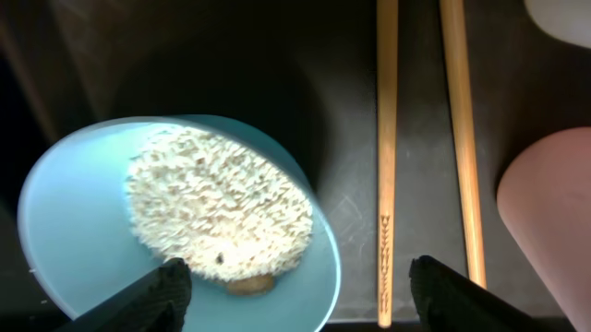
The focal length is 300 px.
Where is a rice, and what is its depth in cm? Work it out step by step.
Position in the image: (220, 207)
Opposite edges: (130, 166), (303, 250)
Size in pixels = sqrt((303 - 130)**2 + (250 - 166)**2) = 192 px
True size ~ 9.1 cm
Distance from the camera = focal length * true size / size in pixels = 300 * 9.1 / 192 = 14.2 cm
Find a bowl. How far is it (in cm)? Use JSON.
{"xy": [89, 258], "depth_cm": 12.6}
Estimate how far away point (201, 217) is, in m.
0.146
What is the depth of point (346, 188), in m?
0.145
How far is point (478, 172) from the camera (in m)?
0.137
